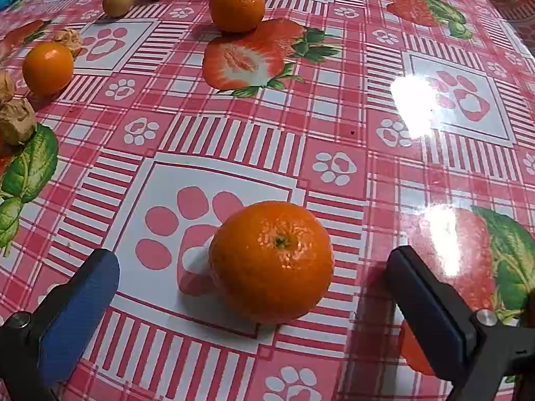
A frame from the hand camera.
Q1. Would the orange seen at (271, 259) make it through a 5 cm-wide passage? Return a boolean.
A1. True

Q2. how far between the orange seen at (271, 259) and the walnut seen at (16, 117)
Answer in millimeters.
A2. About 158 mm.

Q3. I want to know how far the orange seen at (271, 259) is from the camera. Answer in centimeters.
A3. It's about 8.3 cm away.

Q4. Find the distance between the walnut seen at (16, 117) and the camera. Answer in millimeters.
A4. 142 mm.

